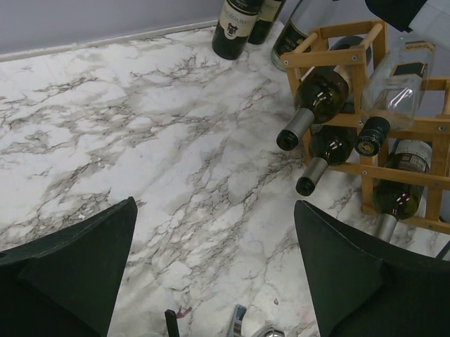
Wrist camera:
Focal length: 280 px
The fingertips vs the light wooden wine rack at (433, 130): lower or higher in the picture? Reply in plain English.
The fingertips are lower in the picture.

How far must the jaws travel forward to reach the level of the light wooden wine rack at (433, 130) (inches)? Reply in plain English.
Approx. 8.0 in.

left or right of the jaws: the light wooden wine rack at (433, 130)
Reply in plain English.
Right, judging by the image.

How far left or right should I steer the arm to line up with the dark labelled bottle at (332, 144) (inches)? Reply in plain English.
Looks like 7.3 in to the right.

